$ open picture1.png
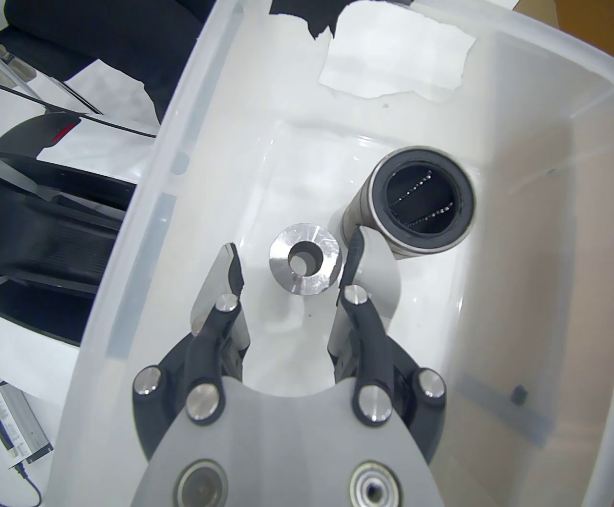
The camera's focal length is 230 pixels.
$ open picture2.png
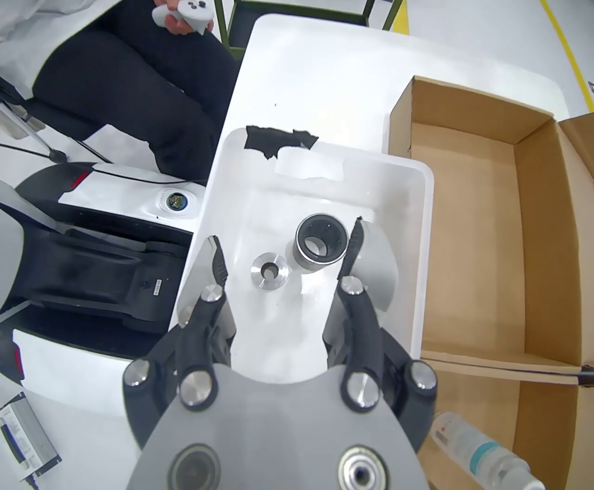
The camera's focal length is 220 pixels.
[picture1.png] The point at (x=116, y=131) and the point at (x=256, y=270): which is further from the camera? point at (x=116, y=131)
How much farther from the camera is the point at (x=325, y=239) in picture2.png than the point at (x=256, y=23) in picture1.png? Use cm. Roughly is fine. 13
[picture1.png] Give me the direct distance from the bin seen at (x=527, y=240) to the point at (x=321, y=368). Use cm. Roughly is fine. 15
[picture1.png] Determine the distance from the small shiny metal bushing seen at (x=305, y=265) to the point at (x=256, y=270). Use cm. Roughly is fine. 6
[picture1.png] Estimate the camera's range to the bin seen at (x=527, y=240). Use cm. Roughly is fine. 13
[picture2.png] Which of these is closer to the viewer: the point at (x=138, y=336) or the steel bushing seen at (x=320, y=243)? steel bushing seen at (x=320, y=243)
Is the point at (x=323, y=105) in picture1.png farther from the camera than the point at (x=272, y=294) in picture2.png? no
